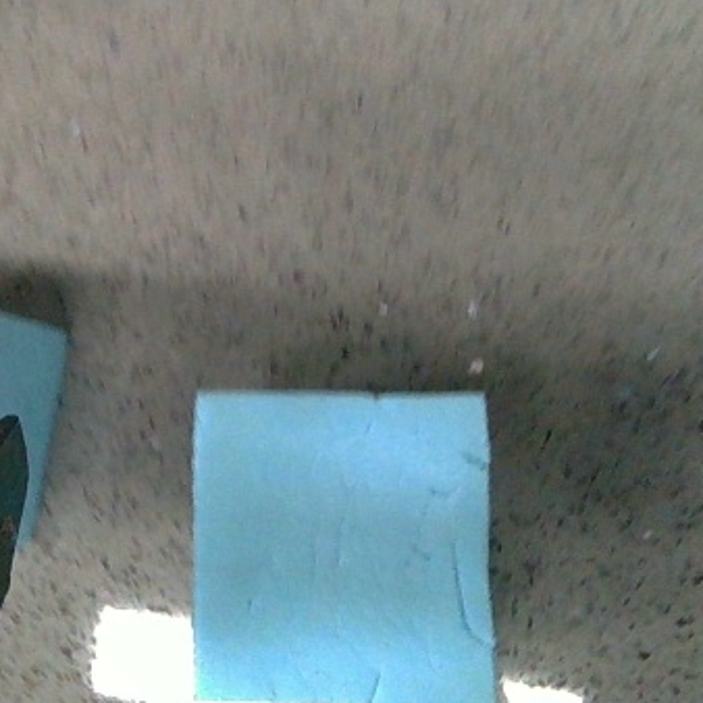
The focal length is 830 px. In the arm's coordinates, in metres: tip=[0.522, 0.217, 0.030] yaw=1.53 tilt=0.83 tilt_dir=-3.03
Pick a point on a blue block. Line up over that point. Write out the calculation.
Blue block: pixel (337, 502)
Where the gripper would land: (371, 462)
Error right in the image ≈ -0.006 m
Error up in the image ≈ -0.007 m
Image right, in the arm's axes = (cos(yaw), sin(yaw)) = (cos(1.53), sin(1.53)) = (0.041, 0.999)
Image up, in the arm's axes = (-sin(yaw), cos(yaw)) = (-0.999, 0.041)
Move = error right × image right + error up × image up = -0.006 × (0.041, 0.999) + (-0.007) × (-0.999, 0.041) = (0.007, -0.006) m
Goal = tip + move = (0.522, 0.217) + (0.007, -0.006) = (0.529, 0.211) m
Length of the move = √(0.007² + (-0.006)²) = 0.009 m
Lined up to begin with (within 0.02 m)? 0.009 < 0.02, so yes
